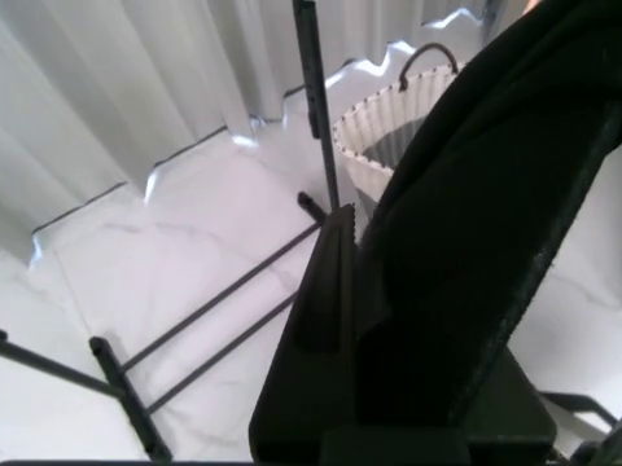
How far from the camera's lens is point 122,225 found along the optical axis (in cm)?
141.6

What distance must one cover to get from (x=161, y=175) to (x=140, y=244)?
27.9 cm

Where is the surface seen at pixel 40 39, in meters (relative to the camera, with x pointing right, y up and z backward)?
(-0.667, 0.481, -1.081)

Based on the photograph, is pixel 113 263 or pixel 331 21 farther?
pixel 331 21

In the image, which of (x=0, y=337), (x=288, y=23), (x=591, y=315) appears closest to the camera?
(x=0, y=337)

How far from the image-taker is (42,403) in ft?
3.715

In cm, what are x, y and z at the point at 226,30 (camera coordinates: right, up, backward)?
(-25.6, 61.9, -129.9)

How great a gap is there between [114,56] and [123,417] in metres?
0.978

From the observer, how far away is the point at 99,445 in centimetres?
106.0

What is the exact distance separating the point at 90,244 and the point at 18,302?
253 mm

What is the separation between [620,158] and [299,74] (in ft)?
3.840

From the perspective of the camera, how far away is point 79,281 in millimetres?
1321

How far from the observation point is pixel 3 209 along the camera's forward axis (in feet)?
4.280

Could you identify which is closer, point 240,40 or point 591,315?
point 591,315

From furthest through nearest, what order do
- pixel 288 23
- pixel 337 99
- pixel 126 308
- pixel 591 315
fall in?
pixel 337 99
pixel 288 23
pixel 126 308
pixel 591 315

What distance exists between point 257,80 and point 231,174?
328mm

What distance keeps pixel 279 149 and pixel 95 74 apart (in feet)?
1.966

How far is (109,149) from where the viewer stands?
1346 millimetres

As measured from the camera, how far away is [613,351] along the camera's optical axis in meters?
1.031

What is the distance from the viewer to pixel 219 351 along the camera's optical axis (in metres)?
1.152

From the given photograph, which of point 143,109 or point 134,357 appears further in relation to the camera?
point 143,109

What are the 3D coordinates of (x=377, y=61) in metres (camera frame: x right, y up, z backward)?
(0.274, 0.699, -1.694)

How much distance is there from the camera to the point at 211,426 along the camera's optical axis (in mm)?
1055
